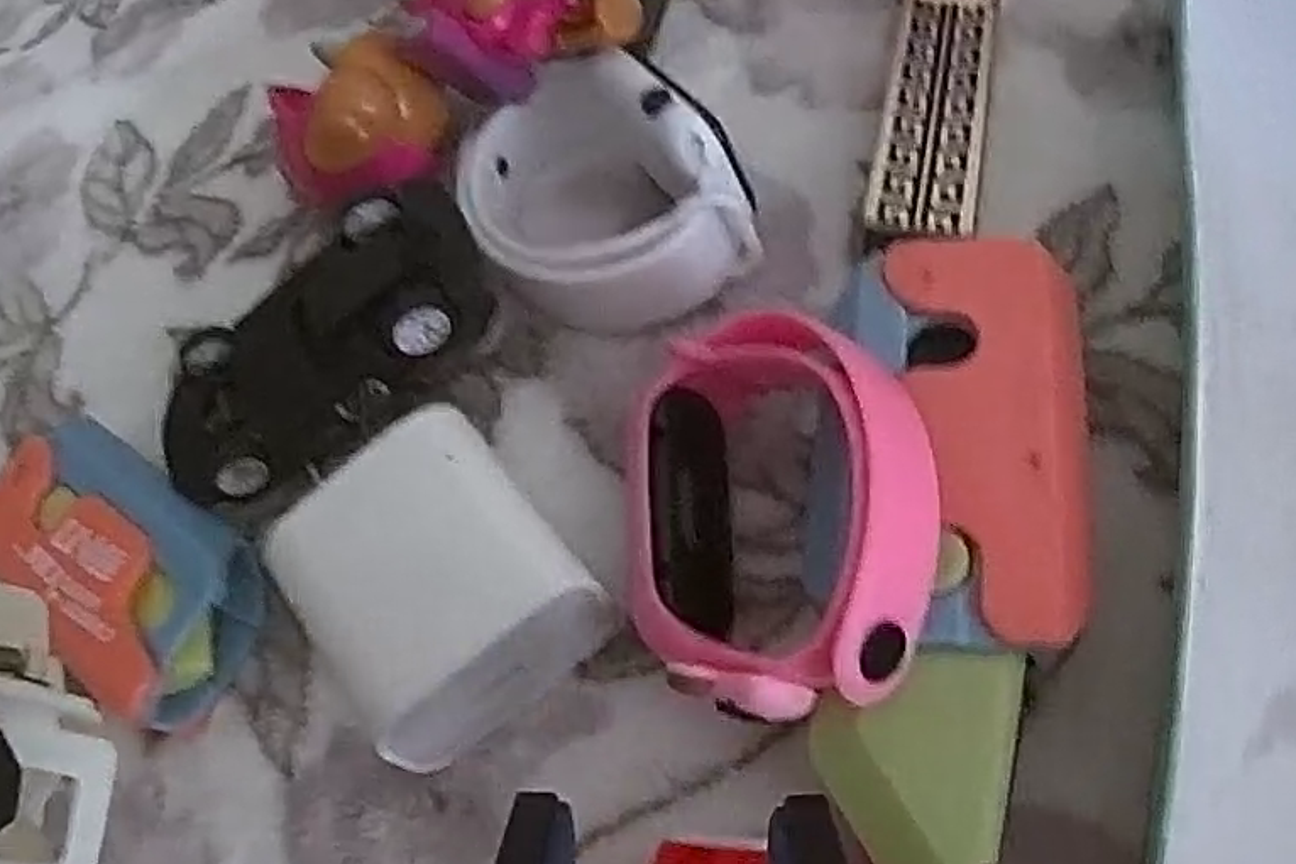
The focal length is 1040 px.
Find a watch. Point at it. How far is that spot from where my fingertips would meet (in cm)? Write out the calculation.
Where the fingertips would meet: at (666, 836), depth: about 12.9 cm
Watch: at (606, 195), depth: about 20.4 cm
Ahead = object depth - fingertip depth = 20.4 - 12.9 = 7.5 cm
Right of the fingertips: about -1.2 cm
Down from the fingertips: about -10.9 cm
Straight-line distance = sqrt(ahead^2 + right^2 + down^2) = sqrt(7.5^2 + (-1.2)^2 + (-10.9)^2) = 13.3 cm
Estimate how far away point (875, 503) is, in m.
0.129
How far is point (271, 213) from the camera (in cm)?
22.5
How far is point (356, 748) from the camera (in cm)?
17.4
